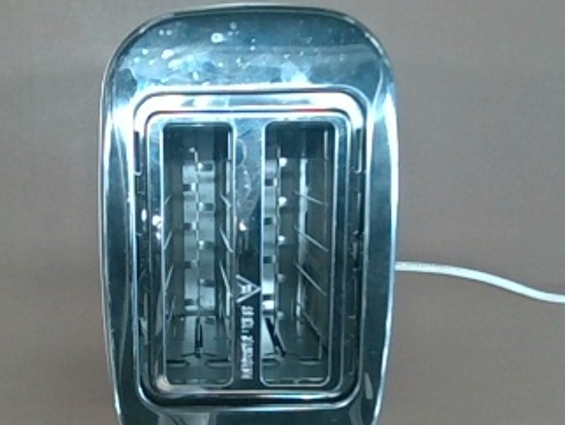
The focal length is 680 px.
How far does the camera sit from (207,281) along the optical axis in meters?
0.439

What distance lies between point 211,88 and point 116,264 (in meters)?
0.102

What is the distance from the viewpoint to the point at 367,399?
1.240 feet

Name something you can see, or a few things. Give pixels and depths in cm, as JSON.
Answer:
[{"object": "toaster", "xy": [246, 266], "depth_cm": 36.3}]

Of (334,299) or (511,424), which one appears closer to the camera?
(334,299)

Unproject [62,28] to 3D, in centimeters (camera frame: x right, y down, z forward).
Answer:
(-16.7, -13.9, 50.8)

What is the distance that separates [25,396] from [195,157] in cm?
26.7

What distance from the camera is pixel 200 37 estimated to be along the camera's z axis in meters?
0.347

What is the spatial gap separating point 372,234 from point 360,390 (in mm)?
86

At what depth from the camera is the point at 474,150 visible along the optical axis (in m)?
0.559

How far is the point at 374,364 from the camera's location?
1.237ft

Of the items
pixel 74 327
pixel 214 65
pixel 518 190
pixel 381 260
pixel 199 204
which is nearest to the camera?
pixel 214 65

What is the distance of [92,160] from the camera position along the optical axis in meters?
0.519

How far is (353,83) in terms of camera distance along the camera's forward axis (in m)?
0.356

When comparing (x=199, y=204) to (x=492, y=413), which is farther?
(x=492, y=413)

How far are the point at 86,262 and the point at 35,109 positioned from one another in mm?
125

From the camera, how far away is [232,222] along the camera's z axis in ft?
1.191

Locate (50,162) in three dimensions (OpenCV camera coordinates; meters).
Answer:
(-0.181, -0.040, 0.514)
